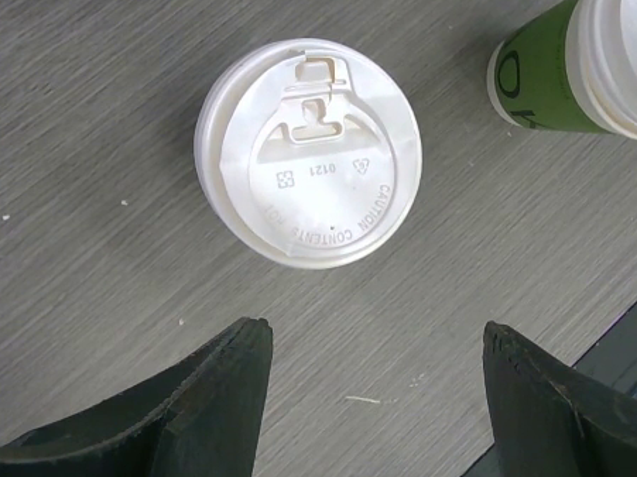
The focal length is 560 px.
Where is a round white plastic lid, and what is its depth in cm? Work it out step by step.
Position in the image: (308, 153)
Endpoints: (229, 71), (392, 234)
Apparent size = sqrt((392 - 229)^2 + (234 - 71)^2) = 231 px
Real size: about 8.8 cm
Distance = focal length * real size / apparent size = 560 * 8.8 / 231 = 21.3 cm
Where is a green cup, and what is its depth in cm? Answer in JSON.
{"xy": [528, 85], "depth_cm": 30.5}
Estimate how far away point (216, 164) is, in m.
0.200
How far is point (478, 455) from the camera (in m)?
0.402
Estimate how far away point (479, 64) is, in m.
0.355
